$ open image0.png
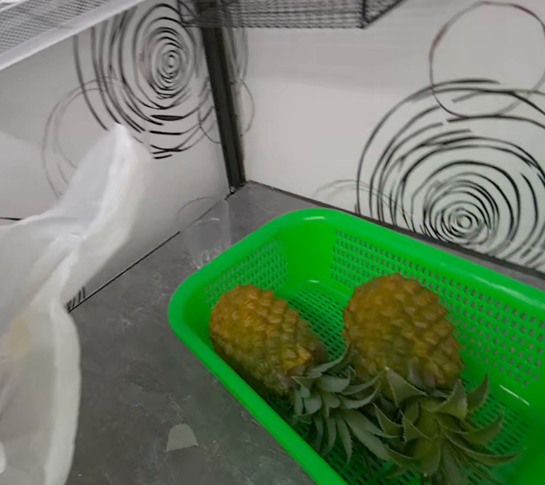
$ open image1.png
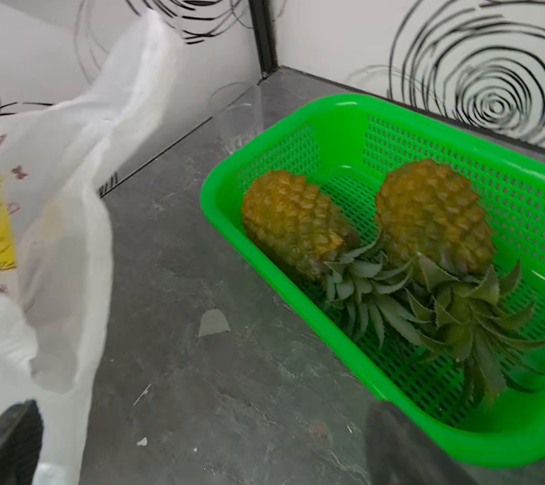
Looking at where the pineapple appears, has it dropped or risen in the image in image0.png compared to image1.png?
dropped
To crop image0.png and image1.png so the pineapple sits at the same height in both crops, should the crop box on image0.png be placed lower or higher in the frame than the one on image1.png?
lower
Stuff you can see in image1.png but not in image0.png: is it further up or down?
down
